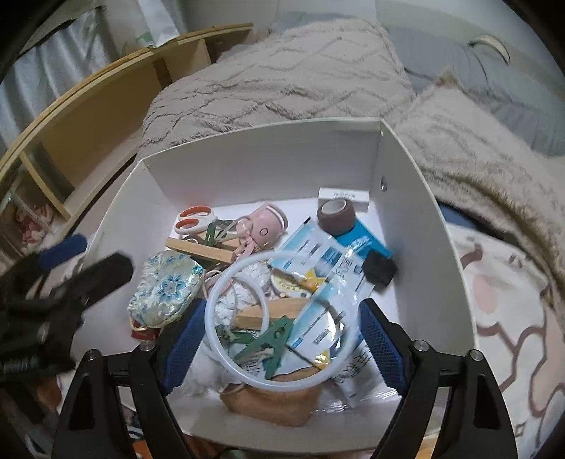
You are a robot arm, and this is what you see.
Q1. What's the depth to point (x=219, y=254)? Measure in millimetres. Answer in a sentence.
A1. From where the picture was taken, point (x=219, y=254) is about 213 millimetres away.

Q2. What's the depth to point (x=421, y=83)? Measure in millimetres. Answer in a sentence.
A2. From where the picture was taken, point (x=421, y=83) is about 351 millimetres away.

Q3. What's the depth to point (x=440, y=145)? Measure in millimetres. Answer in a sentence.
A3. From where the picture was taken, point (x=440, y=145) is about 239 millimetres away.

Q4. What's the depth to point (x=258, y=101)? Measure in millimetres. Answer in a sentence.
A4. From where the picture was taken, point (x=258, y=101) is about 336 millimetres away.

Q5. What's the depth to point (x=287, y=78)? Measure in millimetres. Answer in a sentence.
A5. From where the picture was taken, point (x=287, y=78) is about 338 millimetres away.

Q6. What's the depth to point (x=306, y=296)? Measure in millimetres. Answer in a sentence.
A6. From where the picture was taken, point (x=306, y=296) is about 196 millimetres away.

